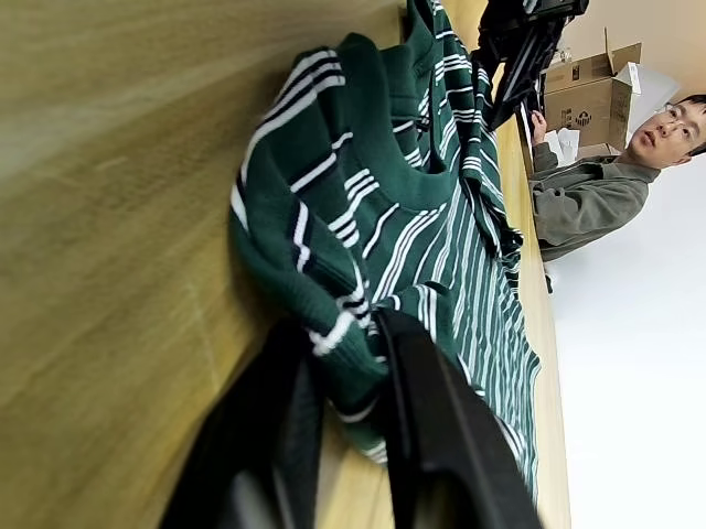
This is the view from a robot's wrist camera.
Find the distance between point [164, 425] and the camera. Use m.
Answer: Maybe 0.064 m.
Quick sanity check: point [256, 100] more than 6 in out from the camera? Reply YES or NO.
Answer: NO
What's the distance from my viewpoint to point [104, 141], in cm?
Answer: That's 6.2 cm.
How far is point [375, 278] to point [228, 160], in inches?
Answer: About 2.5 in.
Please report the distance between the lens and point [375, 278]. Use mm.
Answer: Close to 122 mm.
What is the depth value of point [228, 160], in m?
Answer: It's 0.080 m away.
